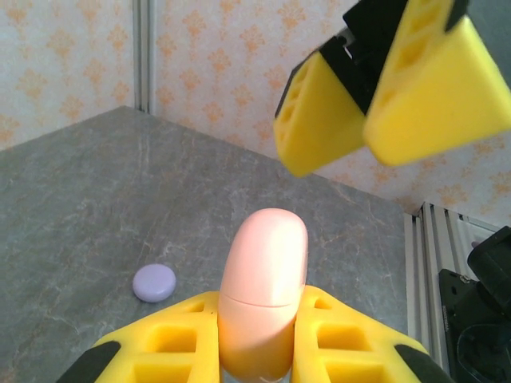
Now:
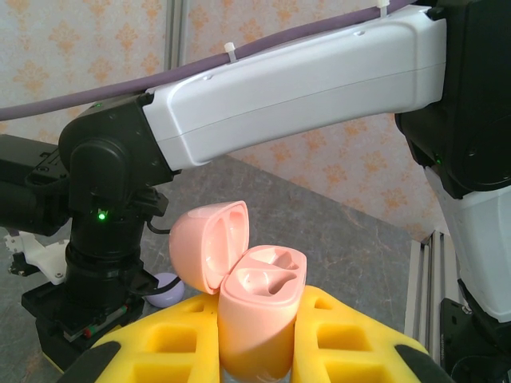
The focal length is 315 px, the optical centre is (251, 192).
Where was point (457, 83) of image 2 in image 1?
out of view
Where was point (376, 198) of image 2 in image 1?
[365, 172]
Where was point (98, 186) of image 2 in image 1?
moved
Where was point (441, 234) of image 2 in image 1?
[431, 205]
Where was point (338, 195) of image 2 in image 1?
[326, 171]
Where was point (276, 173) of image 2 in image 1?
[261, 152]
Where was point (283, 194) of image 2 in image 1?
[270, 173]
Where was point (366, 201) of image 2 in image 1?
[355, 176]
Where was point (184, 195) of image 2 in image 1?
[166, 180]
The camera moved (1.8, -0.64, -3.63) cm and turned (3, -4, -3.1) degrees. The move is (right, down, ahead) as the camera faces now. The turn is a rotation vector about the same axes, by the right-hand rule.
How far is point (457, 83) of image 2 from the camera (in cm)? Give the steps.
Match in image 1: out of view, so can't triangulate
Depth ≈ 17.3 cm
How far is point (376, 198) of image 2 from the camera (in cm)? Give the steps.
Match in image 1: (365, 172)
Lens distortion: small
Corrected for the turn = (365, 172) rotated by (-3, 4, 3.1) degrees = (391, 195)
Parallax in x = 391 - 376 = 15 px
Pixels from centre = 391 - 251 = 140 px
Depth = (focal length * move right - pixels from centre * move ahead) / parallax = (315 * 1.8 - 140 * (-3.63)) / 15 = (567 - (-508.2)) / 15 = 1075.2 / 15 = 71.7 cm
